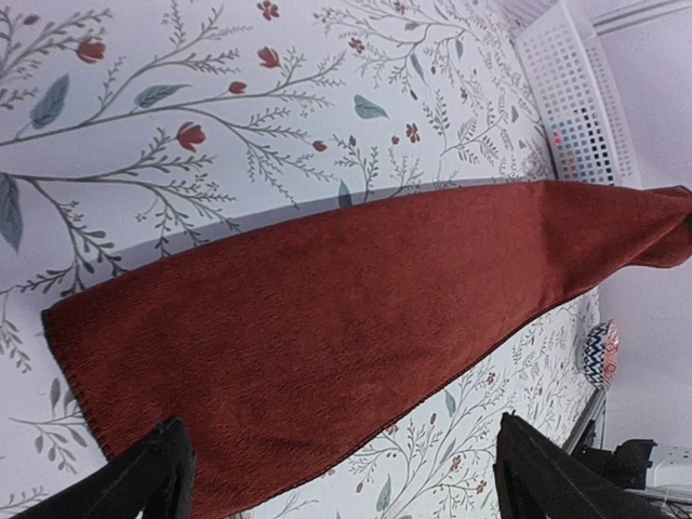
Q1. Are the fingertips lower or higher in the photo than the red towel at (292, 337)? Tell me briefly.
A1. The fingertips are lower in the photo.

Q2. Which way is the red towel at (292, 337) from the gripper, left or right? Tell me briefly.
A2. Looks like left.

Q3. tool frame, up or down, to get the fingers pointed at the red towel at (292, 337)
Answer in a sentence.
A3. It's down in the gripper's frame.

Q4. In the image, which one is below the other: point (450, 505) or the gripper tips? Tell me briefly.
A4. In the image, point (450, 505) is below the gripper tips.

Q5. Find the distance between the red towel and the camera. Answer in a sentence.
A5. The depth is 19.2 cm.

